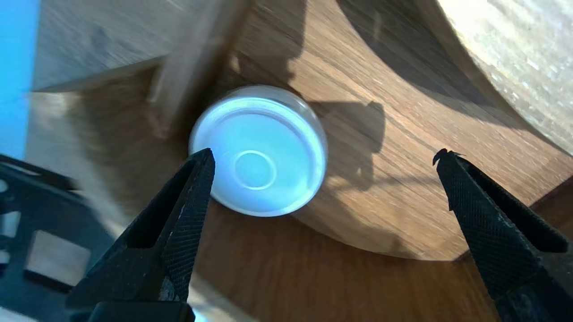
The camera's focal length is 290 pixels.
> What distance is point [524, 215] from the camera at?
About 79 mm
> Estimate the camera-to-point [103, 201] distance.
About 126 mm
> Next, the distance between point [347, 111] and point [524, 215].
About 134 mm
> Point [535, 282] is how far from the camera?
About 67 mm
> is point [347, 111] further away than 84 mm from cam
Yes
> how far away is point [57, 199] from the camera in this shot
About 249 mm
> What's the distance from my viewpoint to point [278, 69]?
About 194 mm
